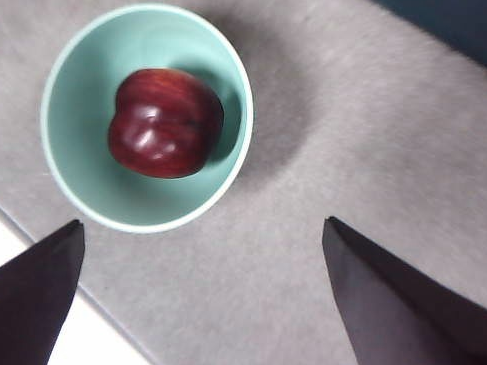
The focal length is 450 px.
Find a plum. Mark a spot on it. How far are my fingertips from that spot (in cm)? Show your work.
Where the fingertips would meet: pixel (206, 234), depth: about 12.3 cm
Plum: pixel (164, 121), depth: about 23.3 cm
Forward = object depth - fingertip depth = 23.3 - 12.3 = 11.0 cm
Right of the fingertips: about -2.1 cm
Down from the fingertips: about -3.2 cm
Total distance = sqrt(forward^2 + right^2 + down^2) = sqrt(11.0^2 + (-2.1)^2 + (-3.2)^2) = 11.6 cm
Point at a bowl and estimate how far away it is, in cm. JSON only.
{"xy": [79, 172], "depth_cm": 26.6}
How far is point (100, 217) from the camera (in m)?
0.245
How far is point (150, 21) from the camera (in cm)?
25.7
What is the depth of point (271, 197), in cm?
27.1
